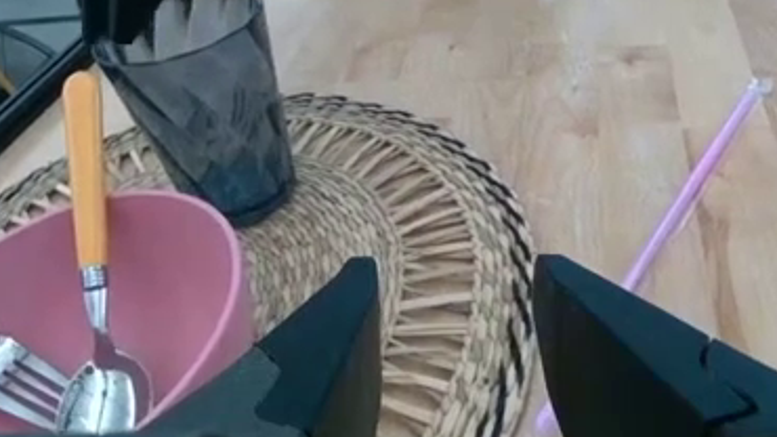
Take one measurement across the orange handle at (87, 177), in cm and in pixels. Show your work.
Actual size ≈ 9.4 cm
Opposite edges: (79, 72), (95, 269)
Size in pixels = √((95 - 79)² + (269 - 72)²) = 198 px
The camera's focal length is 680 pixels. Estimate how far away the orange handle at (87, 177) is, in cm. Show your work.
Distance = focal length × actual size / size in pixels = 680 × 9.4 / 198 = 32.3 cm
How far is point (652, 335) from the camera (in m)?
0.076
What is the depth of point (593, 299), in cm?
8.7
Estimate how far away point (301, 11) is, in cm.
62.3
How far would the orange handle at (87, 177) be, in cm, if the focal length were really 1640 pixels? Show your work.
Distance = focal length × actual size / size in pixels = 1640 × 9.4 / 198 = 77.9 cm
